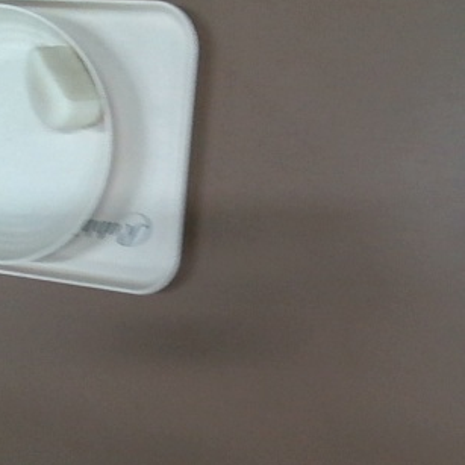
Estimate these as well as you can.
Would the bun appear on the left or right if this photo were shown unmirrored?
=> left
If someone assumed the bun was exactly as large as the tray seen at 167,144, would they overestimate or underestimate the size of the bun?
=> overestimate
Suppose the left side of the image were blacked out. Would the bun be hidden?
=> yes
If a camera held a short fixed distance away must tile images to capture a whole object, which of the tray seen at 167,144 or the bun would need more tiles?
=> the tray
